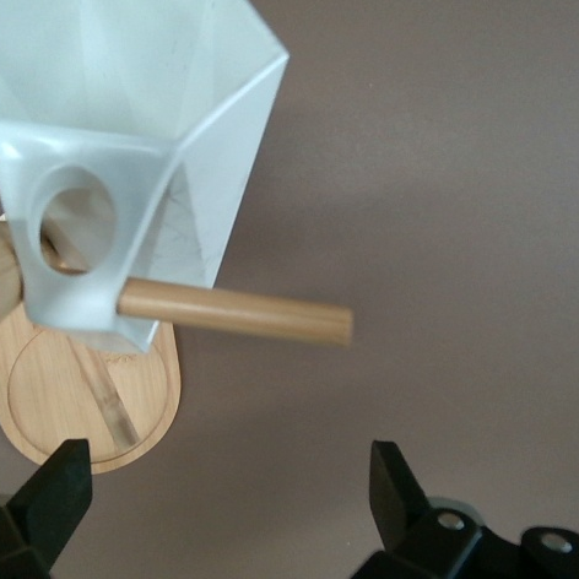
[request] Would lining up on the cup mean heading right? Return JSON.
[reply] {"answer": false}
[request] Need the vertical delta between the gripper's pointing axis and the cup in gripper coordinates. Report lengths in millimeters. Return JSON. Use signs: + is down.
[reply] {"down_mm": -127}
[request] Looking at this photo, what's the depth of the cup (millimeters)? Return JSON.
[reply] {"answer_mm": 167}
